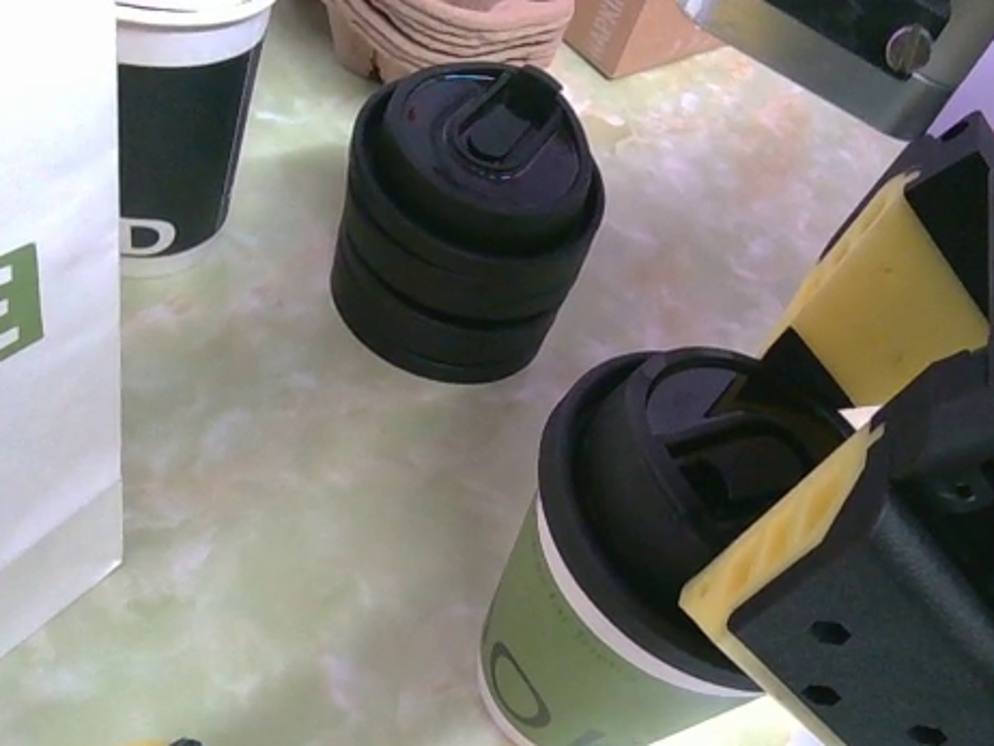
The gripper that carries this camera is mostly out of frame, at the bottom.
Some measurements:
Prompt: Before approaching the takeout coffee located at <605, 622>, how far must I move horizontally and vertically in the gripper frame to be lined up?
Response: 0.3 cm left / 4.2 cm down

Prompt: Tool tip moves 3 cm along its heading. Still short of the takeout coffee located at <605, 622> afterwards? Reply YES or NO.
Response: YES

